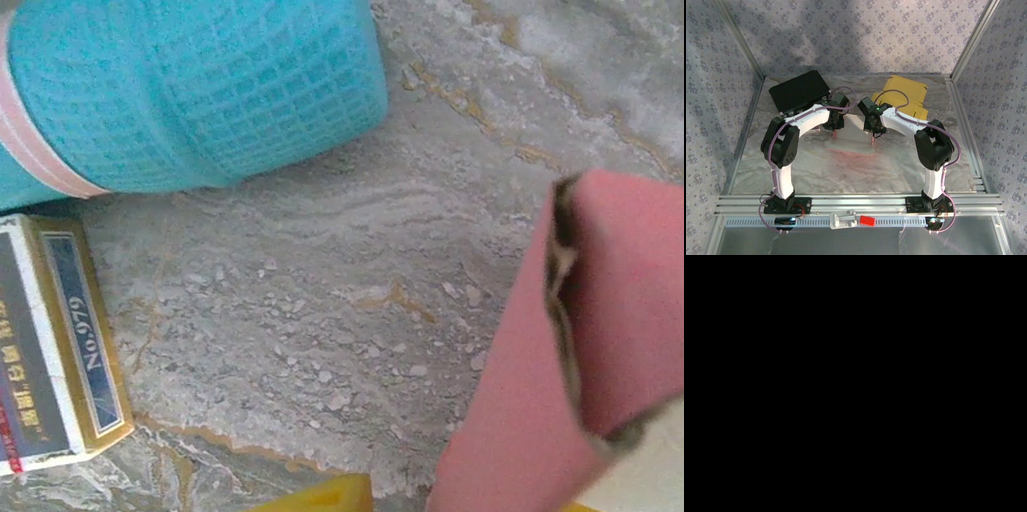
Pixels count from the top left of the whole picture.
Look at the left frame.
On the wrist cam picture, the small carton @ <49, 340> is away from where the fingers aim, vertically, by 1.5cm up.
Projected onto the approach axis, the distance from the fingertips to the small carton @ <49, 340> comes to 3.3cm.
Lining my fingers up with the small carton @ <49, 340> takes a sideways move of 8.5cm left.
